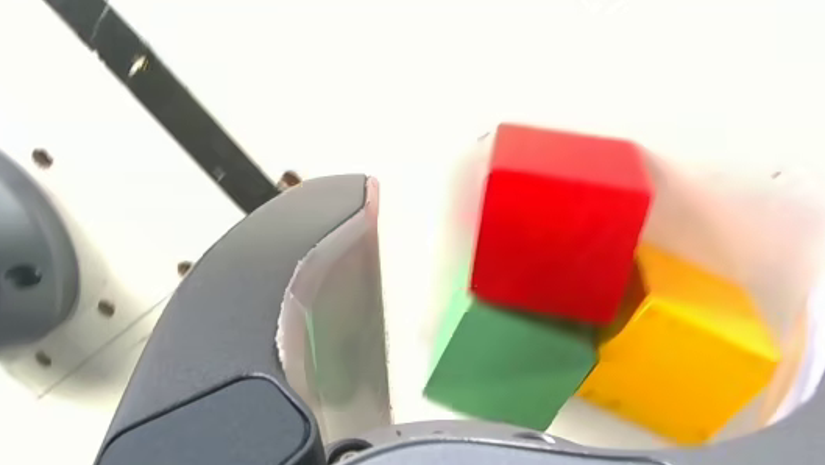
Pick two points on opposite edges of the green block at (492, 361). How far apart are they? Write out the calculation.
Real size ~ 4.1 cm
Edge pixels: (444, 350), (580, 383)
Size in pixels = sqrt((580 - 444)**2 + (383 - 350)**2) = 140 px
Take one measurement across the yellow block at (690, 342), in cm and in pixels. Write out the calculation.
Real size ~ 5.3 cm
Edge pixels: (648, 432), (722, 277)
Size in pixels = sqrt((722 - 648)**2 + (432 - 277)**2) = 172 px
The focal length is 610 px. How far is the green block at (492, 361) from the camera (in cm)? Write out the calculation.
Distance = focal length * real size / size in pixels = 610 * 4.1 / 140 = 17.9 cm
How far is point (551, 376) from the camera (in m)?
0.178
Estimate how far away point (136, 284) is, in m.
0.256
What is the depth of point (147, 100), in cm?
21.4
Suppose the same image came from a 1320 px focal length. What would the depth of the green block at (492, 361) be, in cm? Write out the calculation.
Distance = focal length * real size / size in pixels = 1320 * 4.1 / 140 = 38.7 cm
